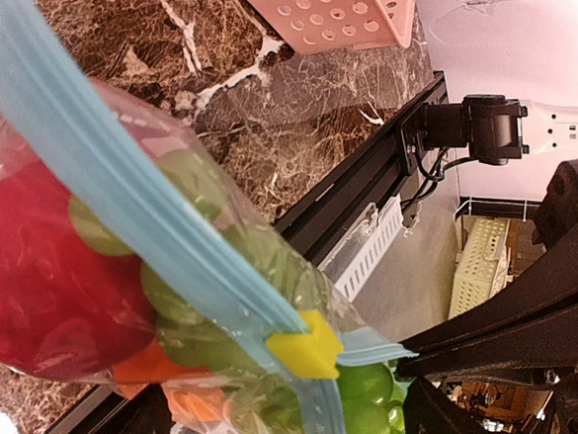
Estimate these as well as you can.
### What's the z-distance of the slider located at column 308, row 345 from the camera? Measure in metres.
Looks like 0.063 metres.

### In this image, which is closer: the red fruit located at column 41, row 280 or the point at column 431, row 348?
That's the red fruit located at column 41, row 280.

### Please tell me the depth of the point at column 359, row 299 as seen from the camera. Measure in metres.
Its depth is about 0.331 metres.

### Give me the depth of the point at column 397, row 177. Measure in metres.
I'd say 0.397 metres.

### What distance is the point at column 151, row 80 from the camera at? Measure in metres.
It's 0.151 metres away.

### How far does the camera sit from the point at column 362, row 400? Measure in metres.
It's about 0.080 metres away.

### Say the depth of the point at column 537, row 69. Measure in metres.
I'd say 0.462 metres.

